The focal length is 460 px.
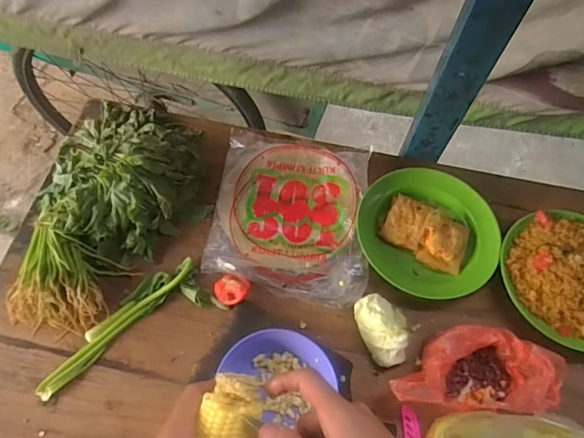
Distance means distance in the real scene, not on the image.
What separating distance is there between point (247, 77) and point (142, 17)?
27.5 cm

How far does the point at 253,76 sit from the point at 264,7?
7.96 inches

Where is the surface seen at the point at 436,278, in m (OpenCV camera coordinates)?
(0.223, 0.091, 0.705)

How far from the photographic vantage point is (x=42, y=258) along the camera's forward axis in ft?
2.05

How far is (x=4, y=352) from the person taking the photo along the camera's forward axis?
61.3 centimetres

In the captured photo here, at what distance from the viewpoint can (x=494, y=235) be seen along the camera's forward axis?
72.4 centimetres

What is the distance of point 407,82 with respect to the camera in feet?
3.34

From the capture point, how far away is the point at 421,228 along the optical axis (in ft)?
2.35

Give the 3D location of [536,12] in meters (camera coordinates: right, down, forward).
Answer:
(0.465, -0.393, 0.870)

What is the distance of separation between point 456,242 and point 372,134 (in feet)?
4.70

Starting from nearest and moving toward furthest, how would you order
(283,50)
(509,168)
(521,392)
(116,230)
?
(521,392) → (116,230) → (283,50) → (509,168)

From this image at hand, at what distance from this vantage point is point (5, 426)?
22.53 inches

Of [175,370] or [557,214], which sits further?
[557,214]

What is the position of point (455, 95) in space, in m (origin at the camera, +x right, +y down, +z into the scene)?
(0.238, -0.178, 0.664)

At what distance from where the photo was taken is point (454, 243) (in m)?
0.71

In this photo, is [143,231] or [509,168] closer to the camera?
[143,231]

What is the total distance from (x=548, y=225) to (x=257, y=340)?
1.644 ft

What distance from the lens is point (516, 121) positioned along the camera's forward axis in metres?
1.07

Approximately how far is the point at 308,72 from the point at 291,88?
0.07 metres

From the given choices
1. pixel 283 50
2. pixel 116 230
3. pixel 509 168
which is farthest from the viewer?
pixel 509 168

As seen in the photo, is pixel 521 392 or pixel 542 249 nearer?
pixel 521 392

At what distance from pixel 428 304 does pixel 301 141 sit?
34.9 centimetres

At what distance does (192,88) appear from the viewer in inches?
53.73
